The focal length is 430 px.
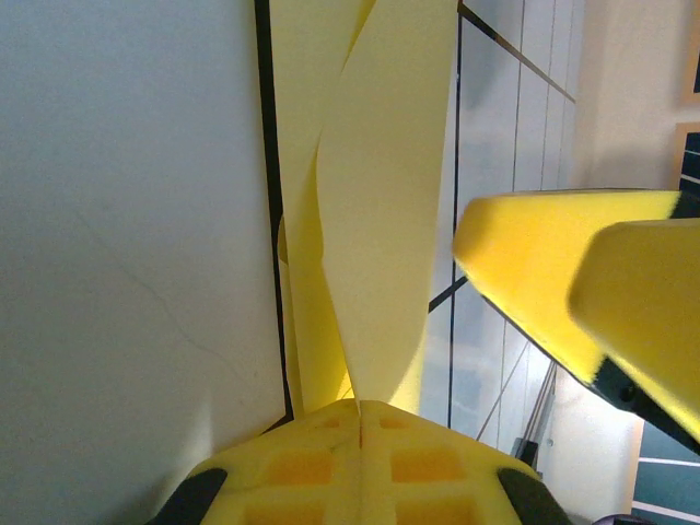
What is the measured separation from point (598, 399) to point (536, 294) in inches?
22.90

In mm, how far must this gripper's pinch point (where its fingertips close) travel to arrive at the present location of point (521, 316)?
53

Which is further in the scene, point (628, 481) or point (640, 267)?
point (628, 481)

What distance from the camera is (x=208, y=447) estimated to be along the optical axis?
0.072 meters

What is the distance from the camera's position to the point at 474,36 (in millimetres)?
162

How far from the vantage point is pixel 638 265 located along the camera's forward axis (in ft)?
0.191

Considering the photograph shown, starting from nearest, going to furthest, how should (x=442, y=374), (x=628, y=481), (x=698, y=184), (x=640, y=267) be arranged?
(x=640, y=267), (x=442, y=374), (x=698, y=184), (x=628, y=481)

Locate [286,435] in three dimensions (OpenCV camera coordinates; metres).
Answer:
(-0.011, 0.030, 0.075)

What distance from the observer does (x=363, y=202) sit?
98 mm

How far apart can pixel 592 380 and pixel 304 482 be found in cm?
9.7

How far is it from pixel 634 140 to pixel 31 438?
1.963ft

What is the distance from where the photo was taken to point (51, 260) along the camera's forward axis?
49 millimetres

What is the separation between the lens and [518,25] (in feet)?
0.718

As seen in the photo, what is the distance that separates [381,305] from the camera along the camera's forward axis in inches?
4.11

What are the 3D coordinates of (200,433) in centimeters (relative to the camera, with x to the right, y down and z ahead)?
(-2.4, 2.8, 7.0)

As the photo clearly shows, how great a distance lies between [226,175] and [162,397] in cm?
3.5

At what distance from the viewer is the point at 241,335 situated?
0.076 meters

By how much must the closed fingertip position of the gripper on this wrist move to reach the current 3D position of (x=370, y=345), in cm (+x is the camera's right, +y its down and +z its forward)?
(0.4, -1.6, 0.7)

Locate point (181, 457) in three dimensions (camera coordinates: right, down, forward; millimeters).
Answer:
(-26, 30, 67)

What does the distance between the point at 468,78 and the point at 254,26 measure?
114 mm

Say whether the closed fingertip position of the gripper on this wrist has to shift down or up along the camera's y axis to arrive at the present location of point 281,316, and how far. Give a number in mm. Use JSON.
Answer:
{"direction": "up", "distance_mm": 24}

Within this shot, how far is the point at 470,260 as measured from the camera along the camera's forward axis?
0.111 m

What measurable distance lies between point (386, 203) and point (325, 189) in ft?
0.072

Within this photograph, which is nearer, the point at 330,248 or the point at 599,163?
the point at 330,248

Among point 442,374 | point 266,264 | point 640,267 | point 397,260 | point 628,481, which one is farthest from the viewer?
point 628,481

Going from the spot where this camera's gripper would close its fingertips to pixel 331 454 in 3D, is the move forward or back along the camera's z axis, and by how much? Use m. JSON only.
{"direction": "back", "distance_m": 0.024}

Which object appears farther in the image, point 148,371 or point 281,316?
point 281,316
